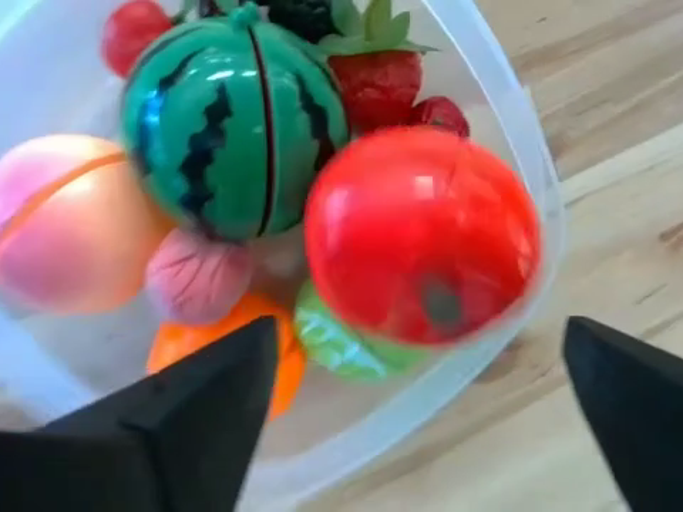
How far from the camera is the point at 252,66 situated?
109mm

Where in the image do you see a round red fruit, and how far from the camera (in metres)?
[423, 235], 0.092 metres

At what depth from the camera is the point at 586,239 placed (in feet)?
0.64

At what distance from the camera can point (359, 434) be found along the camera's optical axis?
206 mm

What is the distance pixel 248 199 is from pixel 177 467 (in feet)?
0.22

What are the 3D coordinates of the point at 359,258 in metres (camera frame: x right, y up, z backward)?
(0.004, 0.000, -0.098)

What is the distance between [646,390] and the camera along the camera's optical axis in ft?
0.24

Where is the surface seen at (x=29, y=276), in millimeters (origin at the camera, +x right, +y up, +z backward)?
(-84, -6, -133)

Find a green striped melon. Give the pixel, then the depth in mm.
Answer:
[231, 121], 109 mm

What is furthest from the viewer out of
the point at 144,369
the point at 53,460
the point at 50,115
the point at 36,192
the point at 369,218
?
the point at 144,369

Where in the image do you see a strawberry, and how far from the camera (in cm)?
[380, 78], 13.0 cm

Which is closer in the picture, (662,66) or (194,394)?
(194,394)

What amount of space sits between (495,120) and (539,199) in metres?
0.04

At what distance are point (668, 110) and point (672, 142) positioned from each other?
1.4cm

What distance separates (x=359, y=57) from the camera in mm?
129

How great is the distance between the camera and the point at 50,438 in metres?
0.04

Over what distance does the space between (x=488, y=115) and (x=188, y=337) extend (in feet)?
0.44

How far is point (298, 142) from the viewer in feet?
0.37

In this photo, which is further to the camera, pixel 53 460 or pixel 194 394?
pixel 194 394

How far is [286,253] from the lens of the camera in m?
0.18
